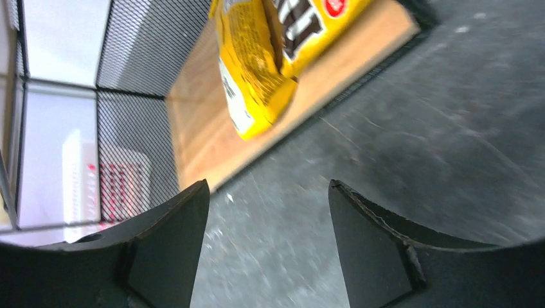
What's the depth to point x=60, y=60? 0.625m.
How far apart are point x=354, y=123 and point x=378, y=138 in real space, point to point? 0.018m.
Find the depth of point x=354, y=123. 0.161m.
If you measured from the camera, would point x=395, y=276 or point x=378, y=138 be closer? Point x=395, y=276.
What is the depth value of point x=373, y=117? 0.151m.
Which is further off, point x=315, y=133 or point x=376, y=169? Point x=315, y=133.
Between point x=395, y=276 and point x=376, y=169, what's the distance? 0.087m.
